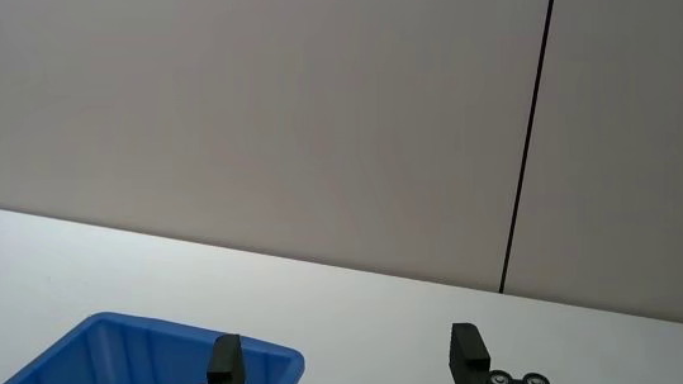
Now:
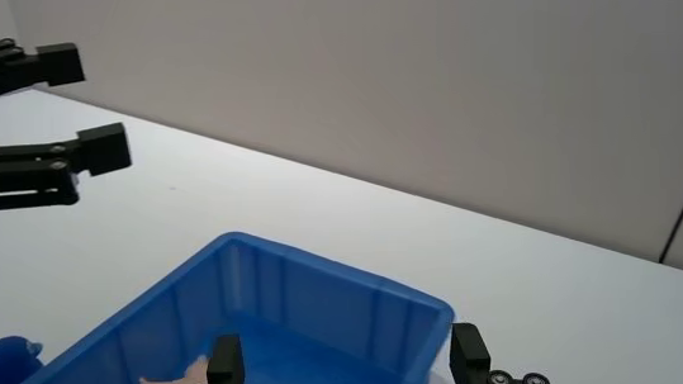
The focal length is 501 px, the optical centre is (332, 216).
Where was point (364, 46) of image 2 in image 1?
[226, 129]
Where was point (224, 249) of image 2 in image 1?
[92, 330]
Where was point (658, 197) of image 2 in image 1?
[487, 236]
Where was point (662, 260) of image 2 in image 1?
[501, 290]
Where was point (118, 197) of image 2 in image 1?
out of view
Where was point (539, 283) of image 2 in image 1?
[397, 324]
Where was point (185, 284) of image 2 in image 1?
[50, 369]
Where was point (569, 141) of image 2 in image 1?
[410, 196]
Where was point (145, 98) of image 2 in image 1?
[20, 191]
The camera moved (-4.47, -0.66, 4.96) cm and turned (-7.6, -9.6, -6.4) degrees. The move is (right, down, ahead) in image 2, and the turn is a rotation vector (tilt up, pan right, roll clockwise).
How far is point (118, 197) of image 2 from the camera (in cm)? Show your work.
In image 1: out of view, so can't triangulate
Depth ≈ 55.6 cm
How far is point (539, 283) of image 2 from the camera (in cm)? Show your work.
In image 1: (397, 324)
Lens distortion: small
With the camera's turn undone = (397, 324) rotated by (7.6, 9.6, 6.4) degrees = (474, 270)
Disparity in x = 474 − 539 = -65 px
Pixels from centre = 474 − 332 = 142 px
Depth = (focal length × move right − pixels from centre × move ahead) ÷ disparity = (501 × (-4.47) − 142 × 4.96) ÷ (-65) = (-2239.47 − 704.32) ÷ (-65) = -2943.79 ÷ (-65) = 45.3 cm
